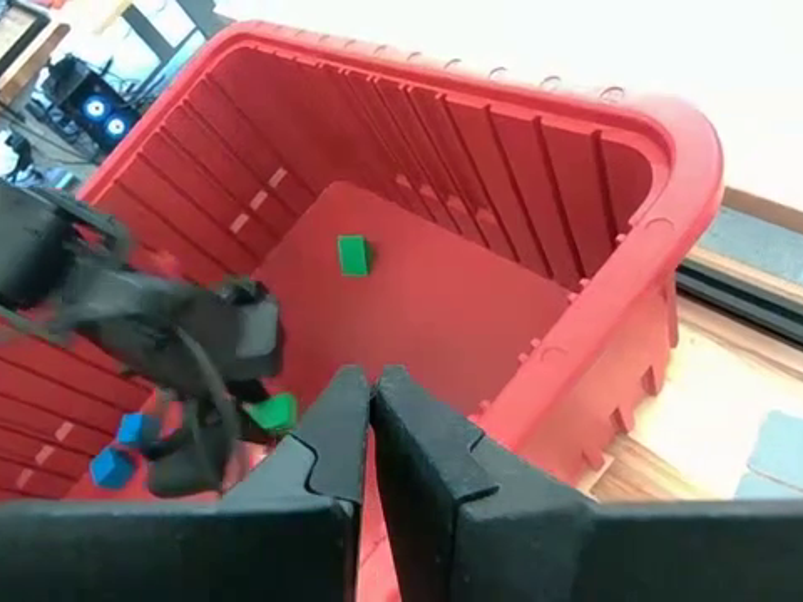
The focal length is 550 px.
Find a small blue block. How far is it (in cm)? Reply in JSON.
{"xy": [112, 467], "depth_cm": 54.1}
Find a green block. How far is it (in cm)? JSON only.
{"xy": [353, 251], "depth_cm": 52.1}
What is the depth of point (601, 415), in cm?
29.9
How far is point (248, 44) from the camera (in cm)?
45.4
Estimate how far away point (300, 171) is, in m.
0.577
